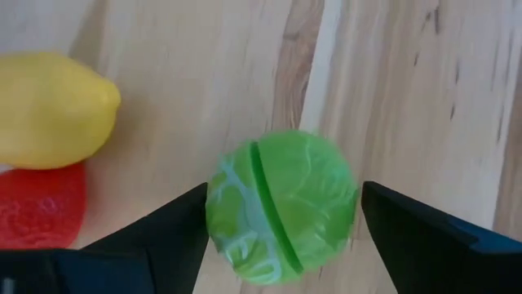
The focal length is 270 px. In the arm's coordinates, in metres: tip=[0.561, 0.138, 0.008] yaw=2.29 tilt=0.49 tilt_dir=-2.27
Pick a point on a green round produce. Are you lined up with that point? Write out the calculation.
Green round produce: at (280, 203)
Spot straight below the gripper: (291, 192)
Error right in the image ~ -0.003 m
Error up in the image ~ -0.002 m
Image right, in the arm's axes = (cos(yaw), sin(yaw)) = (cos(2.29), sin(2.29)) = (-0.659, 0.752)
Image up, in the arm's axes = (-sin(yaw), cos(yaw)) = (-0.752, -0.659)
Move = error right * image right + error up * image up = -0.003 * (-0.659, 0.752) + (-0.002) * (-0.752, -0.659) = (0.003, -0.001) m
New position = tip + move = (0.561, 0.138) + (0.003, -0.001) = (0.564, 0.137) m
Length of the move = sqrt(0.003**2 + (-0.001)**2) = 0.003 m
Lined up (within 0.02 m)? 0.003 < 0.02, so yes
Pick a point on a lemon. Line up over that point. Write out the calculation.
Lemon: at (50, 110)
Spot straight below the gripper: (291, 192)
Error right in the image ~ -0.080 m
Error up in the image ~ 0.027 m
Image right, in the arm's axes = (cos(yaw), sin(yaw)) = (cos(2.29), sin(2.29)) = (-0.659, 0.752)
Image up, in the arm's axes = (-sin(yaw), cos(yaw)) = (-0.752, -0.659)
Move = error right * image right + error up * image up = -0.080 * (-0.659, 0.752) + 0.027 * (-0.752, -0.659) = (0.032, -0.078) m
New position = tip + move = (0.561, 0.138) + (0.032, -0.078) = (0.593, 0.060) m
Length of the move = sqrt(0.032**2 + (-0.078)**2) = 0.084 m
Lined up before the move (within 0.02 m)? 0.084 >= 0.02, so no
